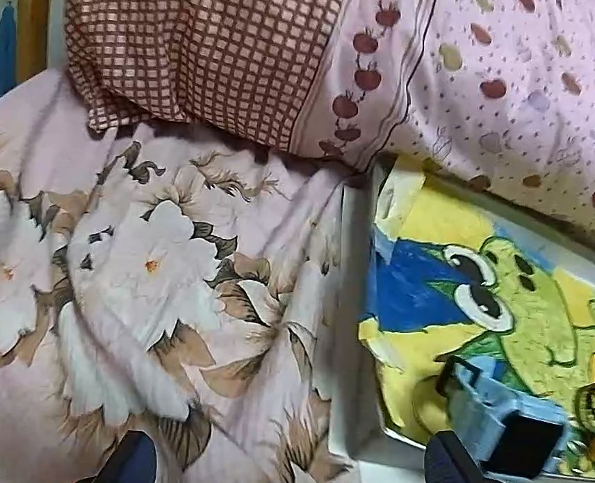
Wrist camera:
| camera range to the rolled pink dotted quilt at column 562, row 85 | 28 cm |
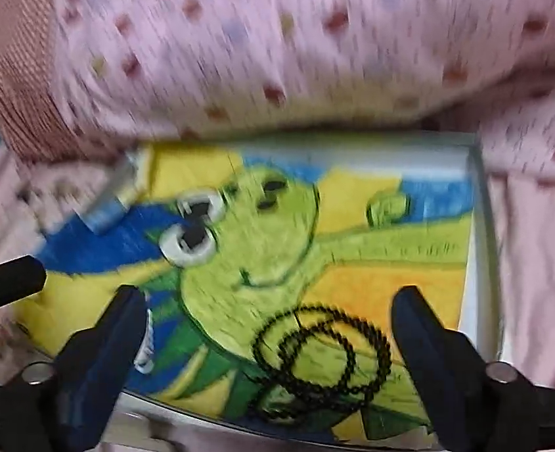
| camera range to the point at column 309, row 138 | 36 cm |
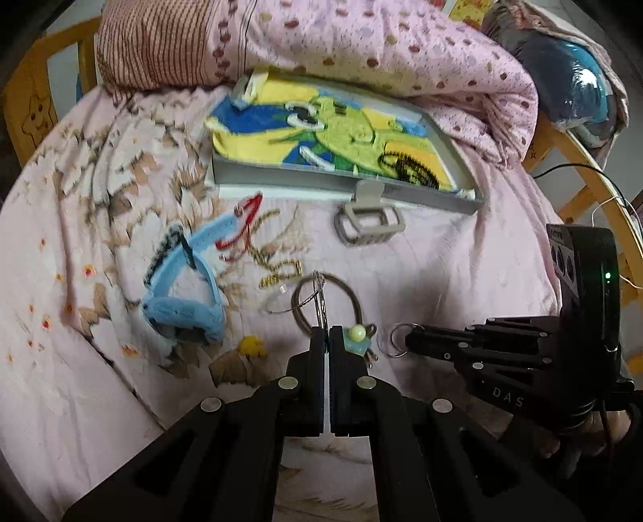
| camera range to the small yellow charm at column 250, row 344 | 16 cm |
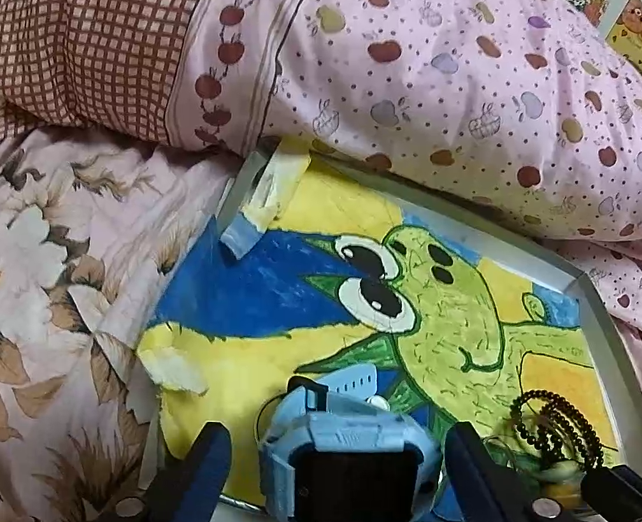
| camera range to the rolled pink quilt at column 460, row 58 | 23 cm |
